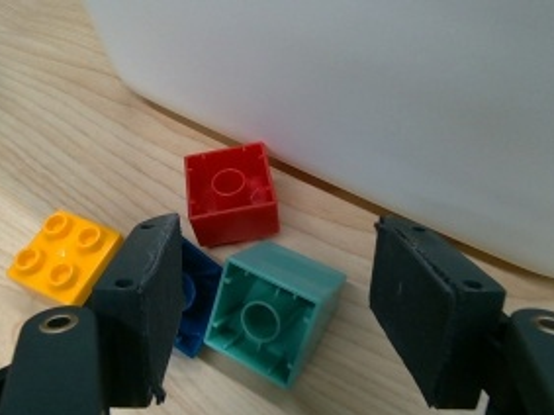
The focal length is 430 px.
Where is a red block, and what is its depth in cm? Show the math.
Position in the image: (231, 194)
Edges: (221, 149), (238, 241)
Span in the image = √((238 − 221)² + (241 − 149)²) = 94 px
True span ≈ 3.6 cm
Depth = focal length × true span ÷ span in the image = 430 × 3.6 ÷ 94 = 16.5 cm
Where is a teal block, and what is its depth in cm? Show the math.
Position in the image: (275, 306)
Edges: (243, 360), (297, 253)
Span in the image = √((297 − 243)² + (360 − 253)²) = 120 px
True span ≈ 3.7 cm
Depth = focal length × true span ÷ span in the image = 430 × 3.7 ÷ 120 = 13.3 cm
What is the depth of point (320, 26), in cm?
11.2
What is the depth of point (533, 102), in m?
0.093
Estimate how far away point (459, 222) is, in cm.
13.6
